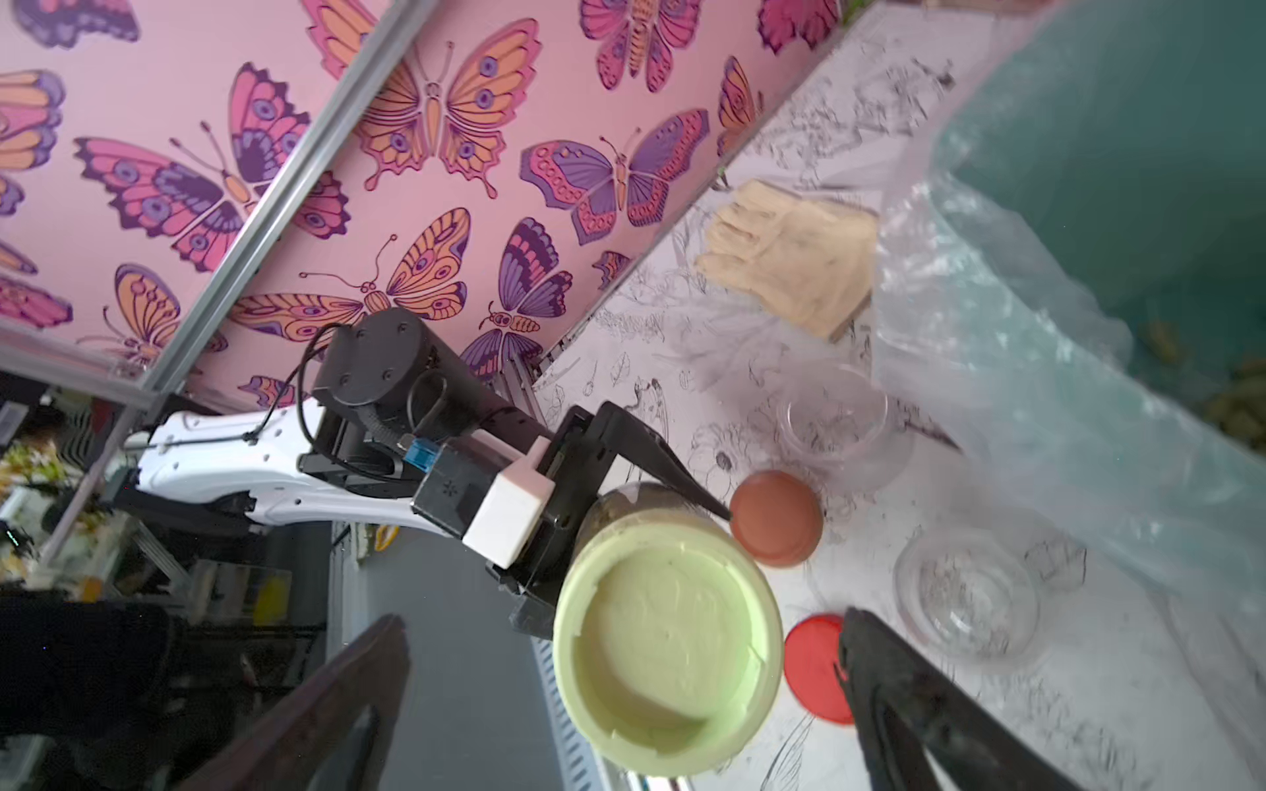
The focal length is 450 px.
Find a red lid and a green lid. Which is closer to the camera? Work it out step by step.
Red lid: at (811, 660), depth ≈ 34.4 cm
Green lid: at (665, 621), depth ≈ 15.9 cm
Comparison: 15.9 < 34.4
Answer: green lid
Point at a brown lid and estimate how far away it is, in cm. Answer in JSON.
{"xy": [775, 525], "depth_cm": 40.9}
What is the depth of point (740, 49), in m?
0.640
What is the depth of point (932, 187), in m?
0.178
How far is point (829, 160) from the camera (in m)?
0.545
